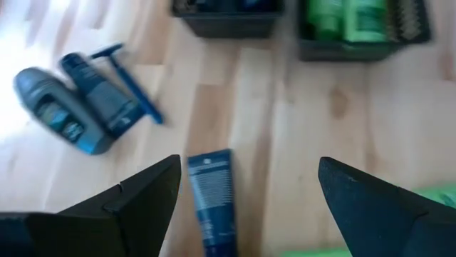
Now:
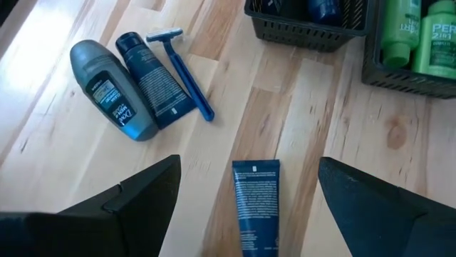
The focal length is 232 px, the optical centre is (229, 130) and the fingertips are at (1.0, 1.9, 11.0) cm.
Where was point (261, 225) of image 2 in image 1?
[217, 213]
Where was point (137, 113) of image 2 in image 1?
[88, 128]
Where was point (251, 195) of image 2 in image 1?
[206, 186]
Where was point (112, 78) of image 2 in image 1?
[57, 99]
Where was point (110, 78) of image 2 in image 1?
[55, 100]
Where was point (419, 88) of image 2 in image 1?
[353, 56]
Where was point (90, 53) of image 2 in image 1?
[33, 79]
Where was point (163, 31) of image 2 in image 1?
[104, 47]
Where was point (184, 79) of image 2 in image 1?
[131, 89]
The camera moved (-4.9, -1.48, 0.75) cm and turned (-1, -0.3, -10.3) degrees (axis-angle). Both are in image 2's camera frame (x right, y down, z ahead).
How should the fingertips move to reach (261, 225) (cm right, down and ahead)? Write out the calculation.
Match in image 1: (217, 213)
Lens distortion: small
Without the rotation = (217, 213) rotated by (1, 0.3, 10.3) degrees = (204, 205)
Parallax in x = 204 - 261 = -57 px
Pixels from centre = 204 - 229 = -25 px
Depth = (focal length * move right - pixels from centre * move ahead) / parallax = (232 * (-4.9) - (-25) * 0.75) / (-57) = (-1136.8 - (-18.75)) / (-57) = -1118.05 / (-57) = 19.6 cm
Right of the camera = (x - centre x) * depth / focal length = (261 - 229) * 19.6 / 232 = 2.7 cm
Down from the camera = (y - centre y) * depth / focal length = (225 - 130) * 19.6 / 232 = 8.0 cm
Offset = (right, down, depth) - fingertips = (2.7, 8.0, 19.6) - (1.0, 1.9, 11.0) = (1.7, 6.1, 8.6) cm
If I closed now, would that point be between the fingertips? no
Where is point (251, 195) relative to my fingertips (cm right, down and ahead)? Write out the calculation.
Match in image 1: (206, 186)
Lens distortion: small
Without the rotation = (206, 186) rotated by (1, 0.3, 10.3) degrees = (198, 177)
Parallax in x = 198 - 251 = -53 px
Pixels from centre = 198 - 229 = -31 px
Depth = (focal length * move right - pixels from centre * move ahead) / parallax = (232 * (-4.9) - (-31) * 0.75) / (-53) = (-1136.8 - (-23.25)) / (-53) = -1113.55 / (-53) = 21.0 cm
Right of the camera = (x - centre x) * depth / focal length = (251 - 229) * 21.0 / 232 = 2.0 cm
Down from the camera = (y - centre y) * depth / focal length = (195 - 130) * 21.0 / 232 = 5.9 cm
Offset = (right, down, depth) - fingertips = (2.0, 5.9, 21.0) - (1.0, 1.9, 11.0) = (1.0, 4.0, 10.0) cm
If I closed now, would that point be between the fingertips? no
